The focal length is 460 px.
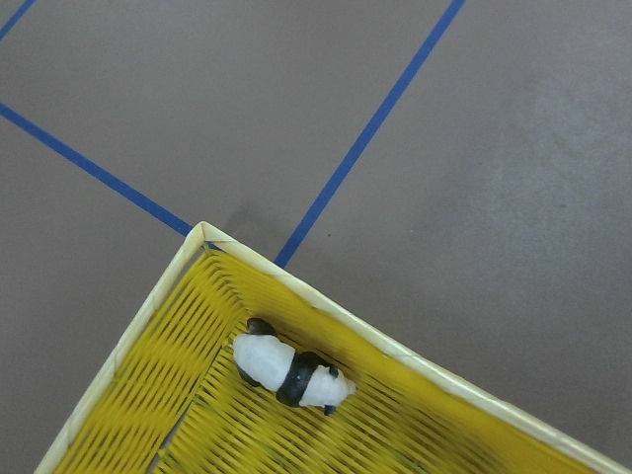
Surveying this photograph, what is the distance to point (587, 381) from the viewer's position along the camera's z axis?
0.30 metres

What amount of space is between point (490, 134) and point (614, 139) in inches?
3.54

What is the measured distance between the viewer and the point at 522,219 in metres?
0.33

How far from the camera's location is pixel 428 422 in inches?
11.55

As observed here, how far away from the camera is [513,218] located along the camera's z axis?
33.5 cm

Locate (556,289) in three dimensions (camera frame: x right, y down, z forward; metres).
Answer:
(0.167, 0.038, 0.316)

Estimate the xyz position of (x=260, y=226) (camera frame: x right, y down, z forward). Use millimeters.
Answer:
(-45, -7, 362)

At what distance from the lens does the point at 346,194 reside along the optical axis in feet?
1.18

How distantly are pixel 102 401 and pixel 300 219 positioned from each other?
0.600ft

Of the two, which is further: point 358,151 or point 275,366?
point 358,151

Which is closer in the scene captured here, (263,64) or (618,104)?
(618,104)

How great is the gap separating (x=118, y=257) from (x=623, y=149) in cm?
40.1

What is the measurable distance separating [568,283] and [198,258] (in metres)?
0.25

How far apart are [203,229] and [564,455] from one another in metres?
0.24

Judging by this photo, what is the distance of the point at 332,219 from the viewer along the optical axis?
13.98 inches

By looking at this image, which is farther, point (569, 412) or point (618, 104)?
point (618, 104)

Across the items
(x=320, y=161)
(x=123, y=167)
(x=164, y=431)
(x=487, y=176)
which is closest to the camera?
(x=164, y=431)

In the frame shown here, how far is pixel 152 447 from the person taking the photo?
0.31 metres

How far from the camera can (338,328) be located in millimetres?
272

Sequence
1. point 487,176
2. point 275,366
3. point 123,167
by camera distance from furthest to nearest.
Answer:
point 123,167, point 487,176, point 275,366

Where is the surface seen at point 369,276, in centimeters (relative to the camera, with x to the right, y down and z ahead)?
(4.0, 3.1, 33.8)

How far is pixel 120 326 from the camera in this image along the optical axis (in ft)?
1.16
